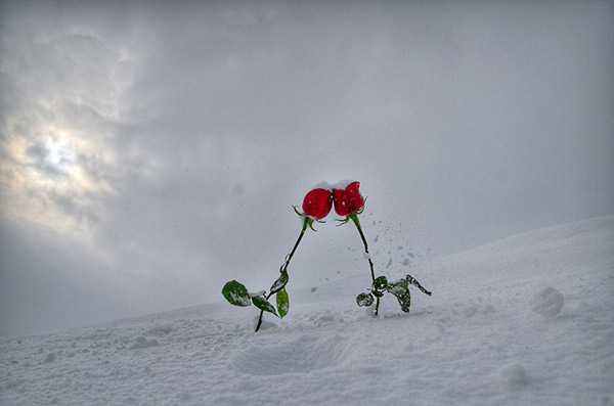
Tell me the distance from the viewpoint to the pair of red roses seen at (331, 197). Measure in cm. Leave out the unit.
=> 69.1
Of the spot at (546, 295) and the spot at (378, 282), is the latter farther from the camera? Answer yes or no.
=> yes
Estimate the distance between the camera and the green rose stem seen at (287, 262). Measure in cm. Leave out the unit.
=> 71.1
